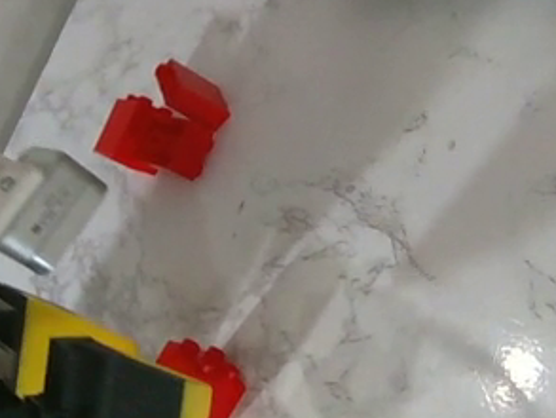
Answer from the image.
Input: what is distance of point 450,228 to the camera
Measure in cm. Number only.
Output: 30.6
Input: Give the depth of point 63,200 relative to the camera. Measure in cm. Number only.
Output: 28.2
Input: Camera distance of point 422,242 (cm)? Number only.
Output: 31.5
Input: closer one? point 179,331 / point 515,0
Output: point 515,0
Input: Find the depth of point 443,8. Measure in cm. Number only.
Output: 35.6
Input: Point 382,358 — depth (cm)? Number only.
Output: 30.8
